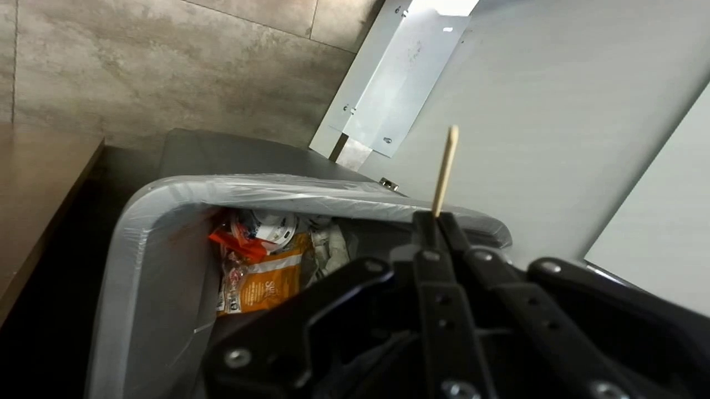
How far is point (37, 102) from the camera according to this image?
0.66 meters

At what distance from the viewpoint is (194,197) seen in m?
0.29

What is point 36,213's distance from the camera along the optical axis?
323mm

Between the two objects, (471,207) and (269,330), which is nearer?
(269,330)

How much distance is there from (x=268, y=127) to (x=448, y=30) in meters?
0.41

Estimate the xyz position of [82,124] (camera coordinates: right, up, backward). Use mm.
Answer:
(-471, 131, -697)

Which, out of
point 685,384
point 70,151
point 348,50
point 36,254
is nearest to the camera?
point 685,384

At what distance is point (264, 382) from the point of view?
85 millimetres

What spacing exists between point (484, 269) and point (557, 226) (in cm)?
37.1

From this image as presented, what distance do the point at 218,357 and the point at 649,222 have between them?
0.42 m

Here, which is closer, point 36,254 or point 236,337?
point 236,337

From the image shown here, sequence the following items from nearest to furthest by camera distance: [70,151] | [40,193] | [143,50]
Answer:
[40,193]
[70,151]
[143,50]

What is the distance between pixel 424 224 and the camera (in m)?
0.16

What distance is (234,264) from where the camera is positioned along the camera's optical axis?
542 mm

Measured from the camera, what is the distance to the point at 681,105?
1.348 feet

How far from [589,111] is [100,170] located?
0.78 m

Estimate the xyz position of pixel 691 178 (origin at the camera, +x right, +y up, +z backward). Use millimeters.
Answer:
(305, 21, -373)

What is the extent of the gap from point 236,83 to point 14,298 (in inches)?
24.15

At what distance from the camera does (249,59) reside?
770mm

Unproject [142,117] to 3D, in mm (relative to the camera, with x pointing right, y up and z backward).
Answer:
(-386, 150, -730)

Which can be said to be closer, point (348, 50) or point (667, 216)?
point (667, 216)

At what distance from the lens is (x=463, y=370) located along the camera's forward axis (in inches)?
2.87

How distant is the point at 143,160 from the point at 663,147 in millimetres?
783
